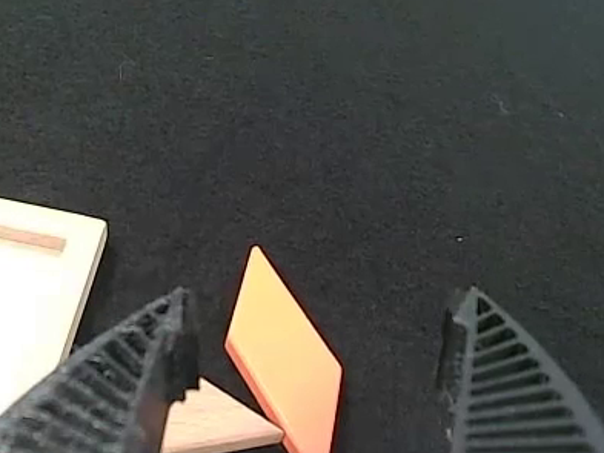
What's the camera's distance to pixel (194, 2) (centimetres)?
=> Approximately 28.8 centimetres
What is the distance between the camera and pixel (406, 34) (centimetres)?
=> Approximately 30.1 centimetres
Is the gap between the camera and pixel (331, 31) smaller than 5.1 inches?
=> No
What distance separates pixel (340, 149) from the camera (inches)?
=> Approximately 10.0 inches
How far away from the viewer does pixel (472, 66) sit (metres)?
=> Approximately 0.297 metres
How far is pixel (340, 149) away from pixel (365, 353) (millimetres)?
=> Approximately 80 millimetres
